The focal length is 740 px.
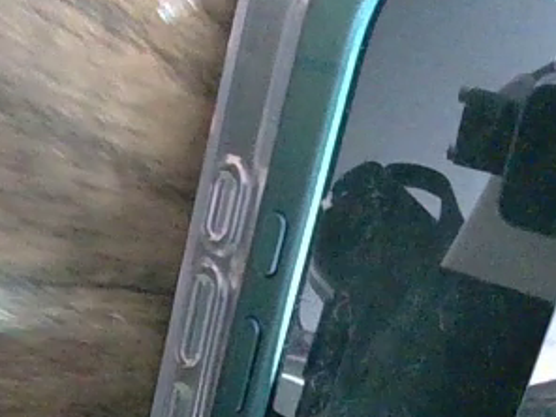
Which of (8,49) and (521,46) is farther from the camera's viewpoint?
(521,46)

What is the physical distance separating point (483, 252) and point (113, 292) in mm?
54

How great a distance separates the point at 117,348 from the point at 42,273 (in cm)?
1.7

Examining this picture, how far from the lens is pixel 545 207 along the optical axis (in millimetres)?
114

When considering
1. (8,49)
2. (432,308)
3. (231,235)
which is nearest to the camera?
(8,49)

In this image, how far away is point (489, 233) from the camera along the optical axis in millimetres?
106

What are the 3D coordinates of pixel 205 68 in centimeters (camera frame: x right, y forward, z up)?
(-0.8, 8.2, 1.5)

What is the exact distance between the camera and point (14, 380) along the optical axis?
0.074m

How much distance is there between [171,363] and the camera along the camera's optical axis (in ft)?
0.290

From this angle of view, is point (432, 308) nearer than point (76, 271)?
No

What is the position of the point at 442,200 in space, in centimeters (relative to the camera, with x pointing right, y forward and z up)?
(2.1, 9.6, 0.1)

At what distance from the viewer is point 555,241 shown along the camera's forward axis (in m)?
0.119

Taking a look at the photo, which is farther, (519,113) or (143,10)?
(519,113)

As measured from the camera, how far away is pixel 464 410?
119mm

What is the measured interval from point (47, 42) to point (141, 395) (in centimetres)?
4.7

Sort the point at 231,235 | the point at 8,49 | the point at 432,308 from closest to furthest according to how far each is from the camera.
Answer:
the point at 8,49, the point at 231,235, the point at 432,308

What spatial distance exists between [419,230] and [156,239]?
0.110 ft

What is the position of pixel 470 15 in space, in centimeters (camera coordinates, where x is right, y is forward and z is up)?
(2.2, 8.7, 2.2)

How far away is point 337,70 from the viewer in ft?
0.249

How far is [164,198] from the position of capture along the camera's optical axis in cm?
8.3

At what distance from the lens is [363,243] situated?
3.47 inches
